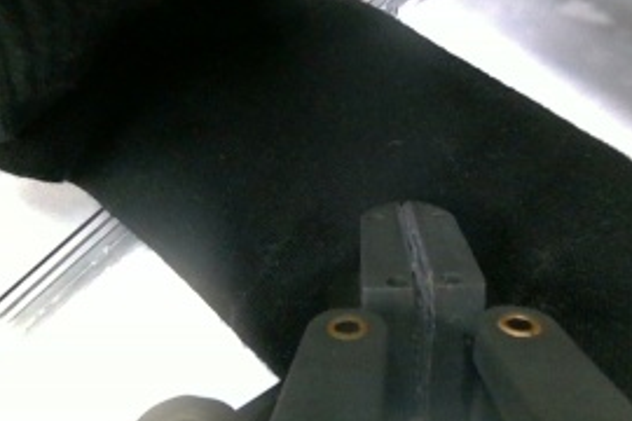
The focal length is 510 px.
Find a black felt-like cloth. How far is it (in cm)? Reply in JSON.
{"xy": [265, 113], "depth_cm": 10.9}
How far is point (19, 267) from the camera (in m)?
0.135
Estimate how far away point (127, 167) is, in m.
0.108
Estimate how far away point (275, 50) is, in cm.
11.8
